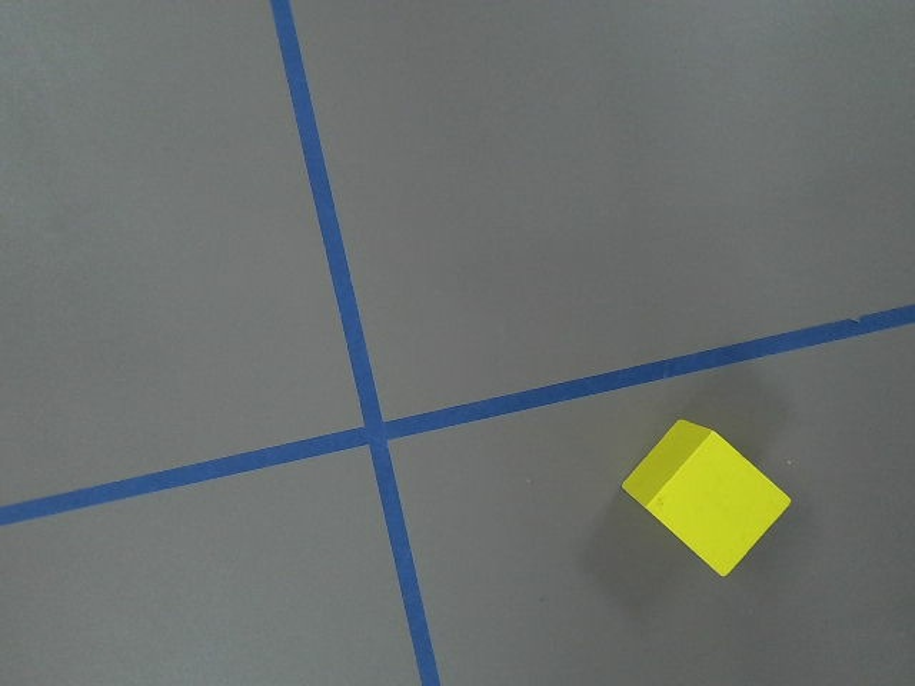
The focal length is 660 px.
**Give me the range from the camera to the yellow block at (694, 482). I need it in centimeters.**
Looks like 31 cm.

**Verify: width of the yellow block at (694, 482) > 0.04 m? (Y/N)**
Y

